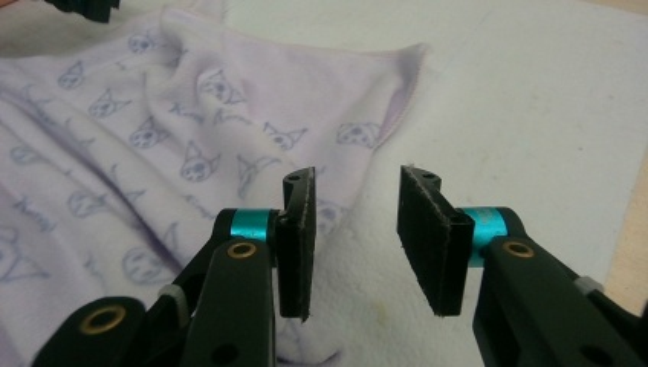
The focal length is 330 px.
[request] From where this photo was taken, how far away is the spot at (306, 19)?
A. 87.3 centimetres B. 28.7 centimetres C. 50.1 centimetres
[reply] B
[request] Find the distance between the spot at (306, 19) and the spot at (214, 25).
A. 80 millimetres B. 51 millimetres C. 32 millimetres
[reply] A
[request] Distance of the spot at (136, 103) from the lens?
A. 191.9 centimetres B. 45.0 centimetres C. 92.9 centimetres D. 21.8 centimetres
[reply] D
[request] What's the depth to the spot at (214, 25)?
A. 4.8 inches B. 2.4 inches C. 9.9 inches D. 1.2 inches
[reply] C
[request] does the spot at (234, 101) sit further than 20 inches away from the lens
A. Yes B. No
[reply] B
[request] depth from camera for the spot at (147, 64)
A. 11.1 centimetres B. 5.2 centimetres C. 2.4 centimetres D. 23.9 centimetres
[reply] D
